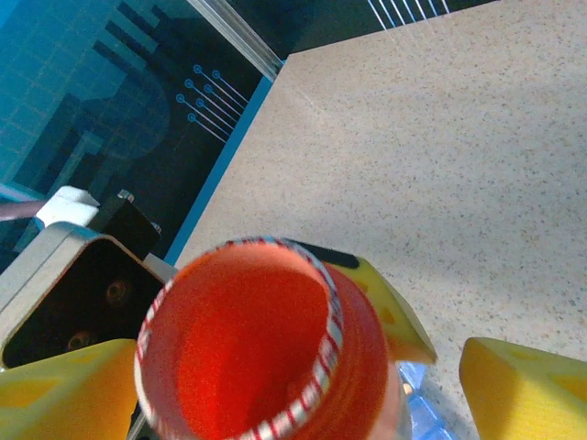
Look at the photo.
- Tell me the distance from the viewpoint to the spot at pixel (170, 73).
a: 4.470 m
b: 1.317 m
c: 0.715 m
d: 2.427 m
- c
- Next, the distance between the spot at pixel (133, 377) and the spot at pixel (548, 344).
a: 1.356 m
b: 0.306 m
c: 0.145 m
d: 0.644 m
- b
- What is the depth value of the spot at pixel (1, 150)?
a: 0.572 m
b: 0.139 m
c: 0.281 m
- a
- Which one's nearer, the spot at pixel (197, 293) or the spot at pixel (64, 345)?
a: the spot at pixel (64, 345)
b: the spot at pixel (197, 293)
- b
